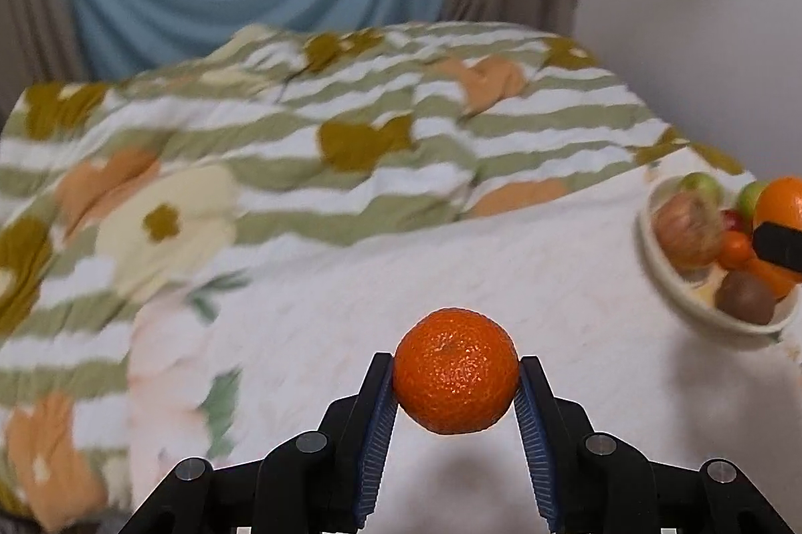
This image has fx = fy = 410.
The physical width of the small orange at 454,363 comes out to 0.033 meters.
From where the picture was taken, the small orange at 454,363 is about 0.102 meters away.
